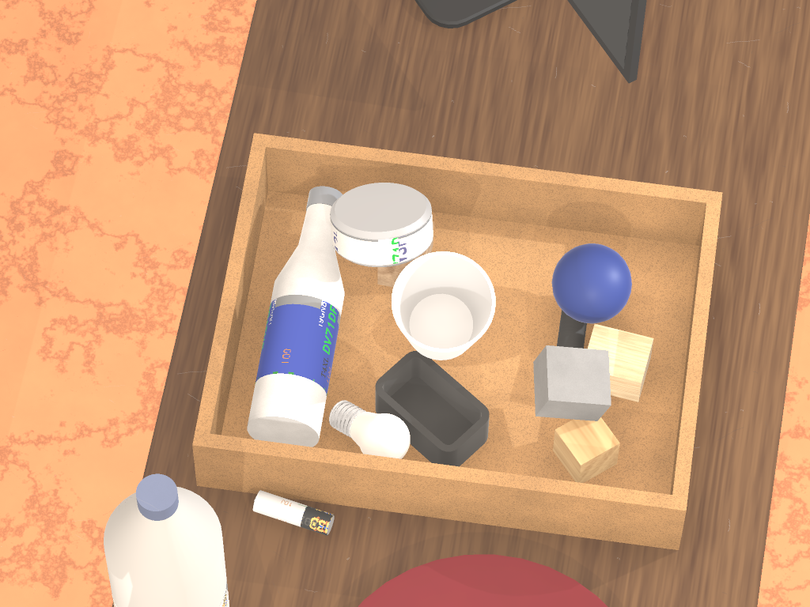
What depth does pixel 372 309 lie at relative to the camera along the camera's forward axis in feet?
9.140

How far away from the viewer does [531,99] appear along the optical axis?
9.494 feet

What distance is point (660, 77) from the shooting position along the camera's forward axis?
290.6cm

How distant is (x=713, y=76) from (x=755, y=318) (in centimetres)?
24.6

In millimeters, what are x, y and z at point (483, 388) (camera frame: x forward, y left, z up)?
(2750, -66, -71)

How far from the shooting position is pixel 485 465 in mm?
2714

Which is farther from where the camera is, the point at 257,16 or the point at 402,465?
the point at 257,16

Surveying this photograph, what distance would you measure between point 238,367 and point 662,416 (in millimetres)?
358

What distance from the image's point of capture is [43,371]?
12.127 ft

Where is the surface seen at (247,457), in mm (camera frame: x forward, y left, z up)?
(2646, 127, -124)

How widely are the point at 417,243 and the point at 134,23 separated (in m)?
1.286

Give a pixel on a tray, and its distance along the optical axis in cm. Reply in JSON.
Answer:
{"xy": [433, 409], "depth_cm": 273.6}

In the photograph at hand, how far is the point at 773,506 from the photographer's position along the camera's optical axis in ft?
11.879

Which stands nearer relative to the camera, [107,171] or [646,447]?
[646,447]

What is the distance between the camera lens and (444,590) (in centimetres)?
264.6

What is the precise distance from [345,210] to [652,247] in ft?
0.910

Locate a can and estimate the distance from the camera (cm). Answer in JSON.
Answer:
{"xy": [381, 224], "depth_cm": 271.1}

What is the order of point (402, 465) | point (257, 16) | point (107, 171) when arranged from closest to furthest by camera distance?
point (402, 465), point (257, 16), point (107, 171)

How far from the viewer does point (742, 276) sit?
9.212 ft
